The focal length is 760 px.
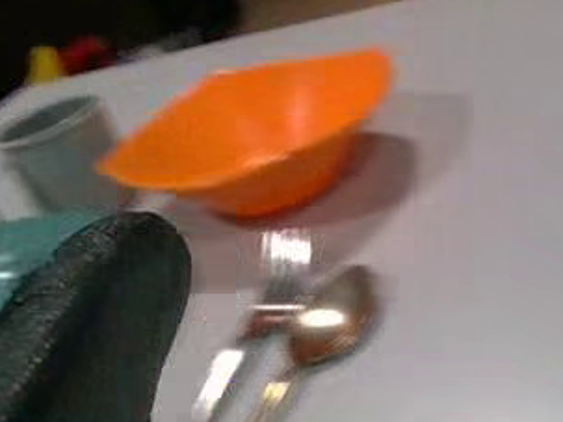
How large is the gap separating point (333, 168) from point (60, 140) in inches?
7.51

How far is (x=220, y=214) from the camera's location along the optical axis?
0.485 meters

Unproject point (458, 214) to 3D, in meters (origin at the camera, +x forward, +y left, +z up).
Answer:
(0.404, -0.095, -0.002)

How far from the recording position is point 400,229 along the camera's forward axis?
411 mm

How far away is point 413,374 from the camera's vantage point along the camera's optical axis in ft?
1.028

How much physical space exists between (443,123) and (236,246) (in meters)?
0.163

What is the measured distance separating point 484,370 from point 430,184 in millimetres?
161

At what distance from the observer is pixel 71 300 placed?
7.4cm

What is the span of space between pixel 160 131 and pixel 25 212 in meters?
0.145

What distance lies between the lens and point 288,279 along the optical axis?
400 mm

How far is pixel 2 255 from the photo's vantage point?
1.602 ft

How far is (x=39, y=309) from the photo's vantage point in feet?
0.237

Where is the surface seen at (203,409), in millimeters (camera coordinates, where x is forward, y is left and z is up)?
(335, 34, -87)

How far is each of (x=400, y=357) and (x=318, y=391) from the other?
38mm

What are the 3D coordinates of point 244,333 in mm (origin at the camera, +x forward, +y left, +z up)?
(370, 18, -59)

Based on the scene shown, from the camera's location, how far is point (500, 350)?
1.008 feet

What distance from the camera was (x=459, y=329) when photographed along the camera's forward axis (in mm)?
327

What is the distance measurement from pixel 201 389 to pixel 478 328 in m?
0.127
